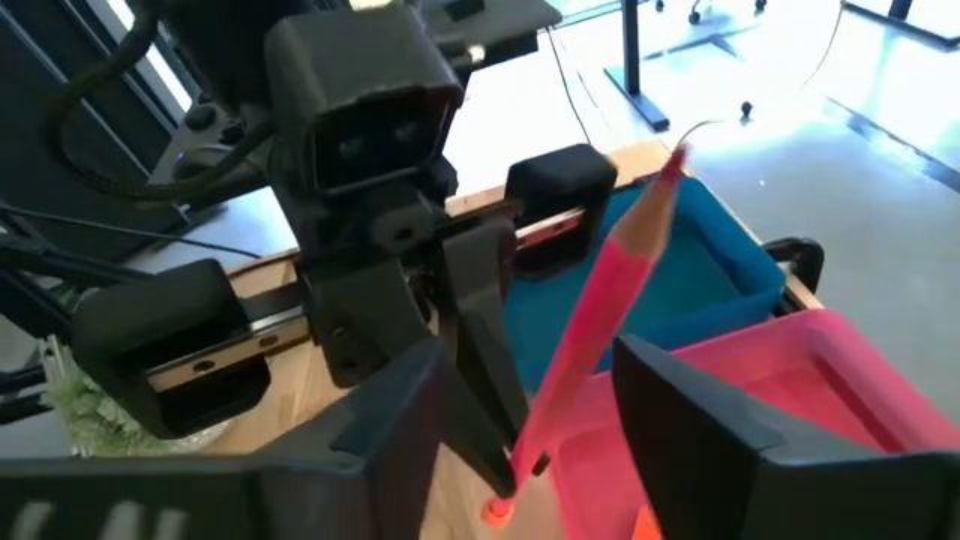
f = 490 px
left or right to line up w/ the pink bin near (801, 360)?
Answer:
right
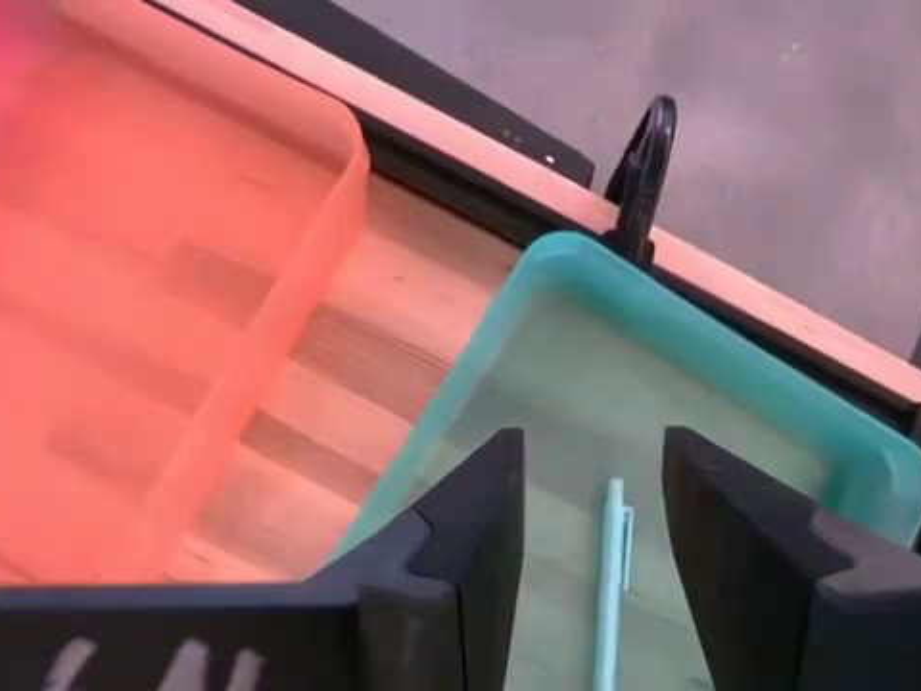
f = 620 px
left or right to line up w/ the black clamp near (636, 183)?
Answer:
right
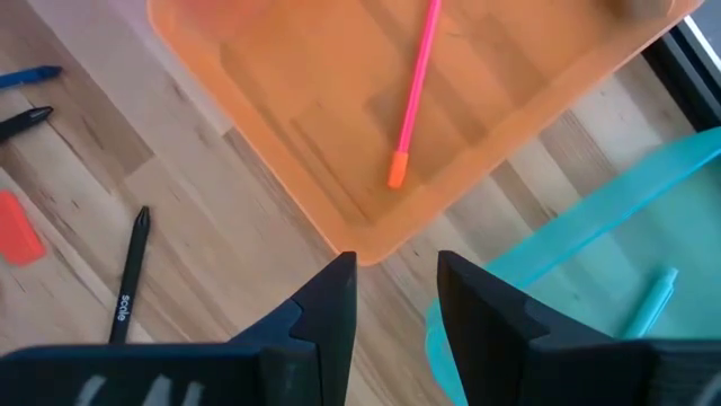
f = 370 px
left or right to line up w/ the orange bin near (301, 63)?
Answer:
left
